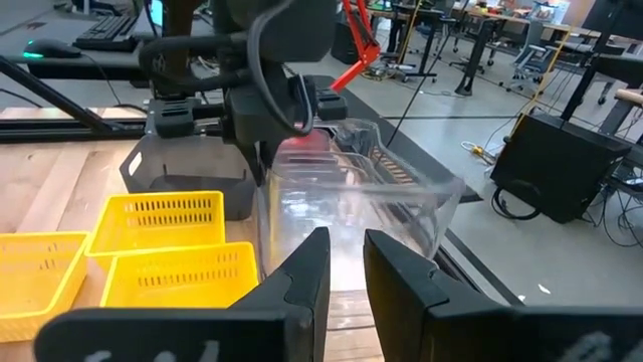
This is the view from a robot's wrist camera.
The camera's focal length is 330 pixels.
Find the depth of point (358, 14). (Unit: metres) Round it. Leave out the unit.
0.66

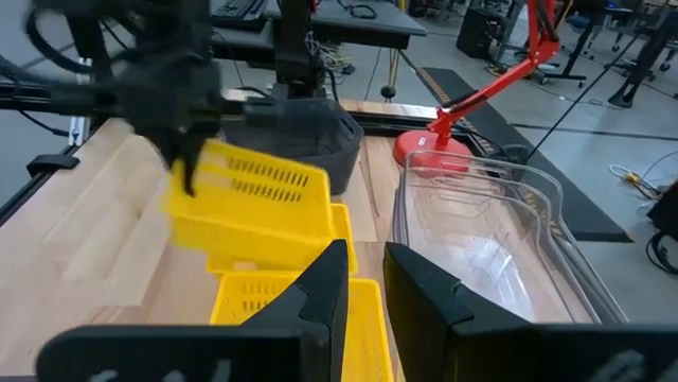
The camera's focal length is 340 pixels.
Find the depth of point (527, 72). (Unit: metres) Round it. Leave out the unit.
0.61

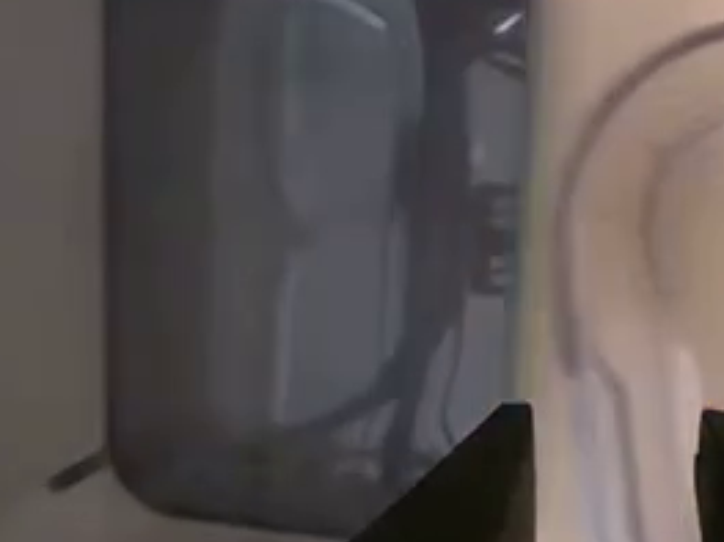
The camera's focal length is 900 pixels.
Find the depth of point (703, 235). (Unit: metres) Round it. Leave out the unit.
0.22

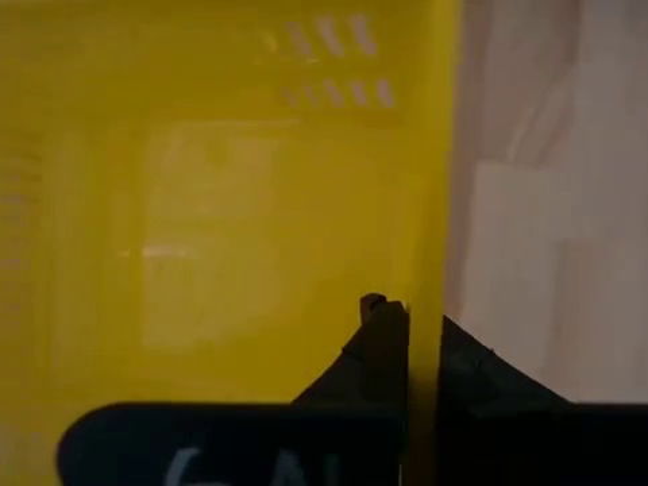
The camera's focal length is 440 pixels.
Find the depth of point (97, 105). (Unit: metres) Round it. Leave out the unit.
0.22

